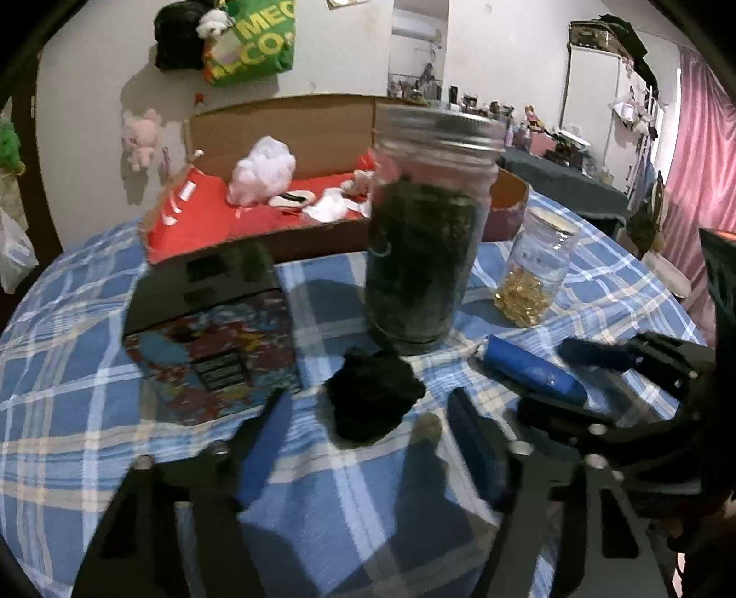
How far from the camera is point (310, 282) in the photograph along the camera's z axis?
0.191 m

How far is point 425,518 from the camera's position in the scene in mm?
94

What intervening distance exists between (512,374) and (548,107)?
206.8 centimetres

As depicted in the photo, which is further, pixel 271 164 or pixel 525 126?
pixel 525 126

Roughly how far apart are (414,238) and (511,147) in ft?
4.569

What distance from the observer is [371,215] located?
127 mm

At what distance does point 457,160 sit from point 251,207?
0.970ft

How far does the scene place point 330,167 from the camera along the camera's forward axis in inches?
15.68

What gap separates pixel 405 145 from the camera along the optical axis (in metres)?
0.090

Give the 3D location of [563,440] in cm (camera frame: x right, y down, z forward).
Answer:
(9.1, 5.7, 10.0)

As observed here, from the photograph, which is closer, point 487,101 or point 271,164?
point 271,164

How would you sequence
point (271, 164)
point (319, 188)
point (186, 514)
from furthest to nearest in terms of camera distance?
point (319, 188), point (271, 164), point (186, 514)

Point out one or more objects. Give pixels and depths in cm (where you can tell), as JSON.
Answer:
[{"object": "green bag", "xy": [250, 39]}, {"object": "black fuzzy ball", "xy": [372, 398], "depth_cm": 10.7}, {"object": "checked worktop", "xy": [69, 368]}, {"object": "dark-filled jar", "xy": [421, 257], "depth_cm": 11.8}]

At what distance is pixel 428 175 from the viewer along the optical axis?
0.310 ft

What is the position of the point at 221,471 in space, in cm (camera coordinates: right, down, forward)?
(-4.2, 4.4, 6.5)

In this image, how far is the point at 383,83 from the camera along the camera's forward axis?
36.68 inches

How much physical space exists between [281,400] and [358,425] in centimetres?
3.3

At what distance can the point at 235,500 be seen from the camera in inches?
2.23
